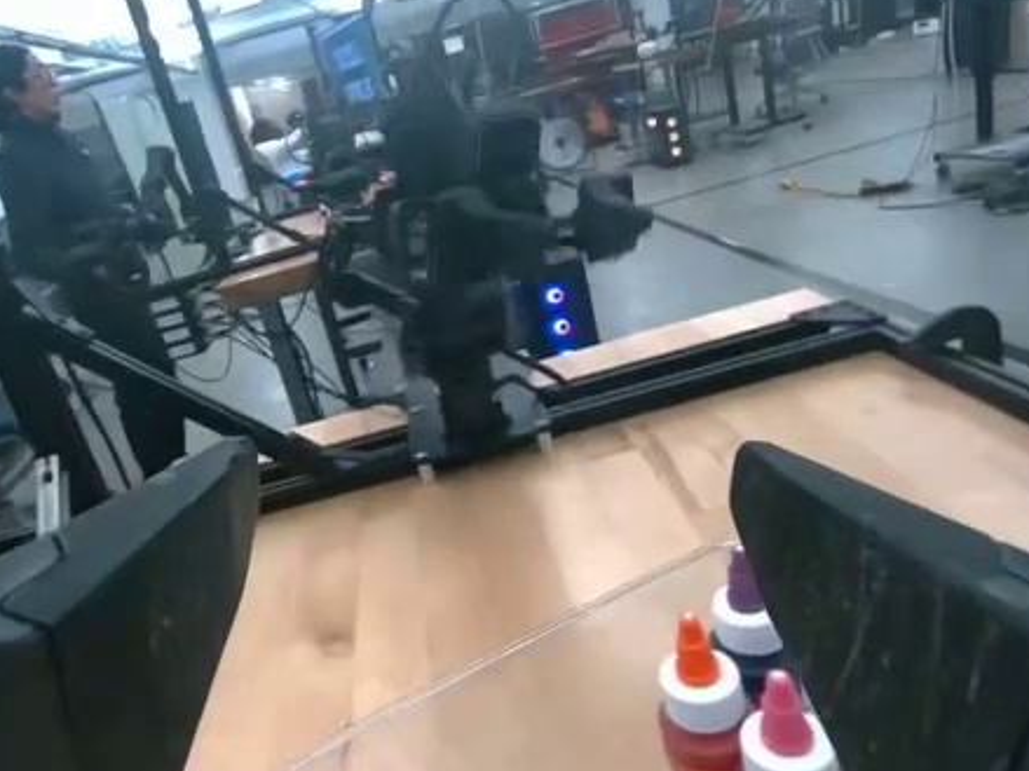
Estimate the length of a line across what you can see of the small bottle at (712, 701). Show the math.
True size ~ 2.7 cm
Edge pixels: (664, 701), (746, 701)
Size in the image = 746 - 664 = 82 px
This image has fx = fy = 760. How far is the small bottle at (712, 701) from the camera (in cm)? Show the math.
Depth = focal length * true size / size in the image = 760 * 2.7 / 82 = 25.0 cm
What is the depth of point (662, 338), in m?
0.83
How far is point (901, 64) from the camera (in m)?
4.83
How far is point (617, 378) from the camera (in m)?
0.72
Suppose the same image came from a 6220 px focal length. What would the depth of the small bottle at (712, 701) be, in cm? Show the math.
Depth = focal length * true size / size in the image = 6220 * 2.7 / 82 = 204.8 cm
